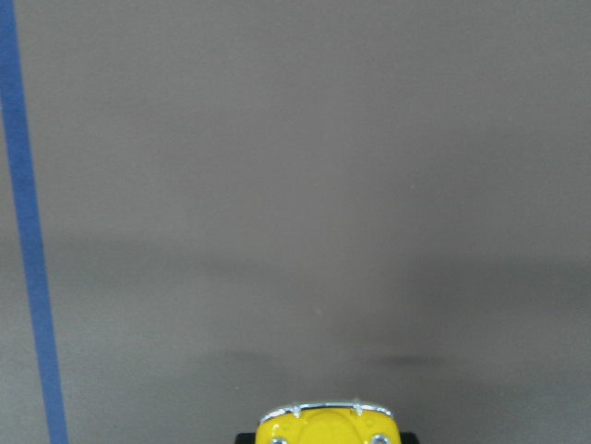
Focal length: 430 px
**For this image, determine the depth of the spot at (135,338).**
~21.9 cm.

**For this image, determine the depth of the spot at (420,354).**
~23.1 cm.

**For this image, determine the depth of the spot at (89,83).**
~17.4 cm.

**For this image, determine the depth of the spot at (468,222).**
~20.4 cm.

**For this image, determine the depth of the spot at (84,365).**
~22.4 cm.

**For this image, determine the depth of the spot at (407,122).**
~18.6 cm.

